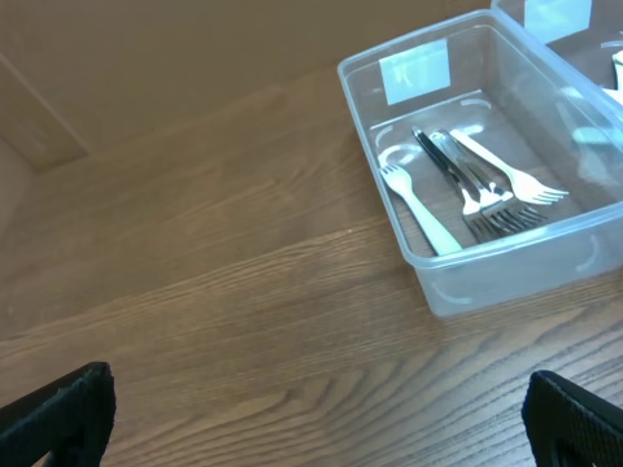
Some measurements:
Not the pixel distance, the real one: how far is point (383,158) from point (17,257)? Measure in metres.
about 0.554 metres
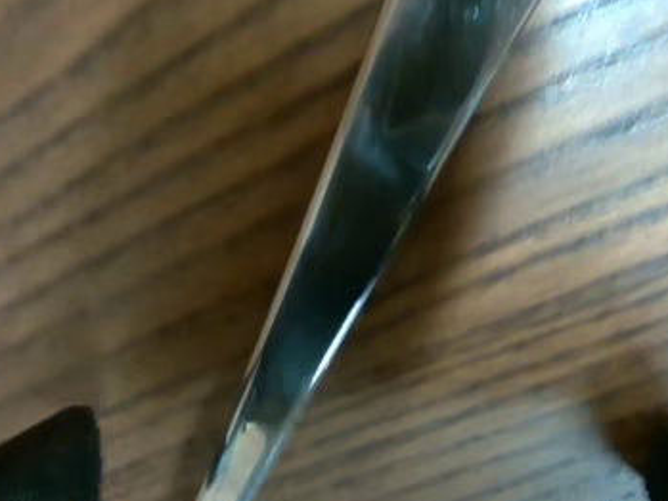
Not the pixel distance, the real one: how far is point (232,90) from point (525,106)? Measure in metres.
about 0.039 metres
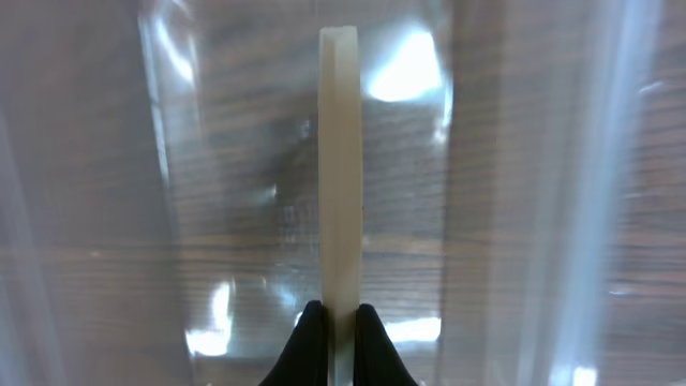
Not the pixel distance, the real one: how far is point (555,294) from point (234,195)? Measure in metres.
about 0.202 metres
